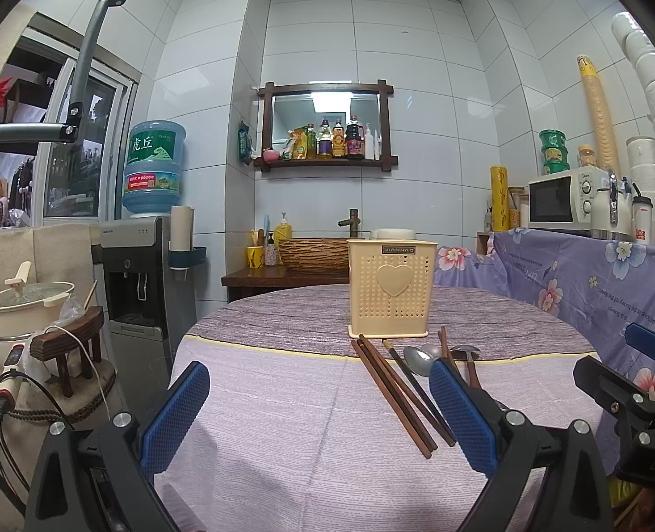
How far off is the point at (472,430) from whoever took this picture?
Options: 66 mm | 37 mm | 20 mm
66 mm

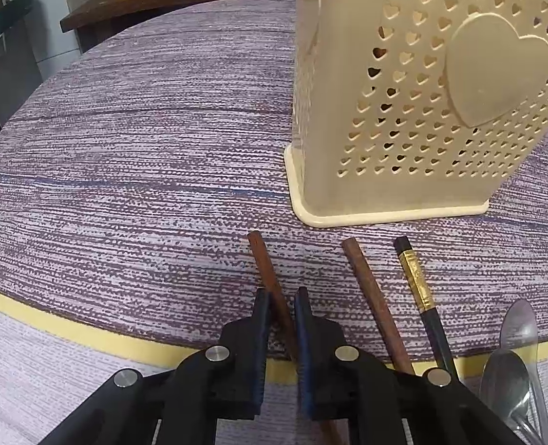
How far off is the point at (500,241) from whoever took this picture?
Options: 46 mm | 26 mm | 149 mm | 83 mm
149 mm

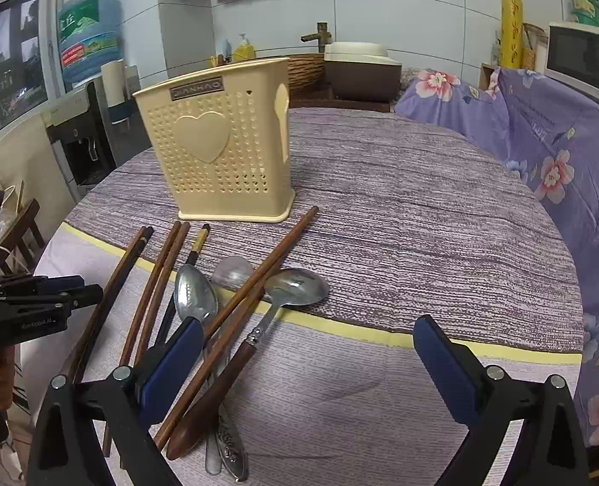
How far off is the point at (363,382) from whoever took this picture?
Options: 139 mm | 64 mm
139 mm

